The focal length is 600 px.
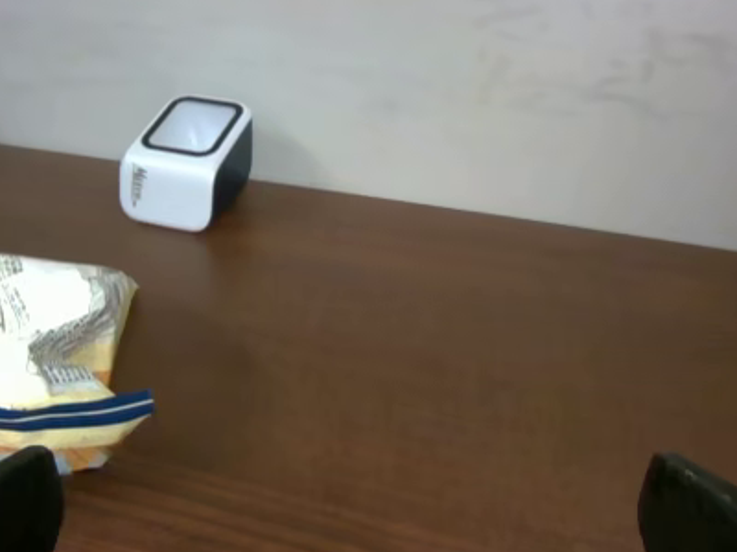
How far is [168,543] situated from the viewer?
0.271 meters

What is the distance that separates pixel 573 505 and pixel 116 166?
56.5cm

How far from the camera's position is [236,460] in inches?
12.50

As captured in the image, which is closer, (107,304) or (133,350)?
(107,304)

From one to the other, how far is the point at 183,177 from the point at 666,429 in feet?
1.342

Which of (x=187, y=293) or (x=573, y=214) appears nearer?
(x=187, y=293)

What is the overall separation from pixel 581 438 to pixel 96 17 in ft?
1.940

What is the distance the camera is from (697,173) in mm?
578

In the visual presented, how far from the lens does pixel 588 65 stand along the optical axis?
546 mm

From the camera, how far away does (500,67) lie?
1.831 ft

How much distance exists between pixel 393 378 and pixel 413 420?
3.9 cm

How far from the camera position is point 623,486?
33.0cm

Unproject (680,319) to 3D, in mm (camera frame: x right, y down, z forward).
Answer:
(250, 35, 487)

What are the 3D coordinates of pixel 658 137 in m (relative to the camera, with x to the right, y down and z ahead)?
(0.273, -0.131, 0.566)

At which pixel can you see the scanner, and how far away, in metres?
(187, 164), 0.509 metres

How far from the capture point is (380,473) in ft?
1.052

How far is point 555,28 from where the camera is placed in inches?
21.02

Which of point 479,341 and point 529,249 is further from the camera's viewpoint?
point 529,249
